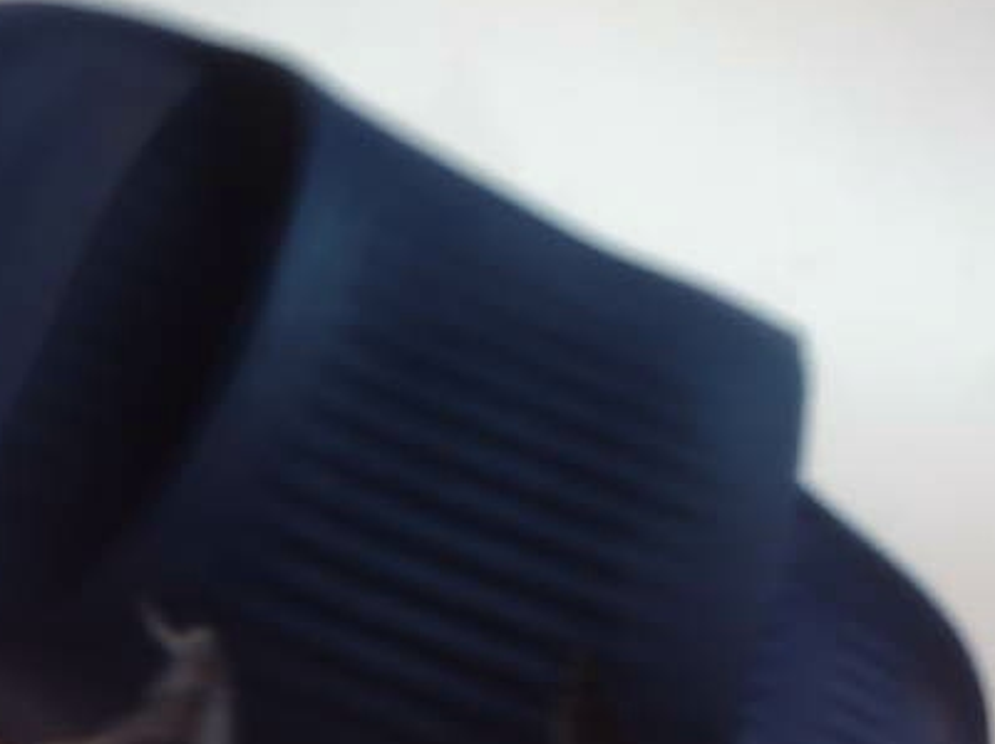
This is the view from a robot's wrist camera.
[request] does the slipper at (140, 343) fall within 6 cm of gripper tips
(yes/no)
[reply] No
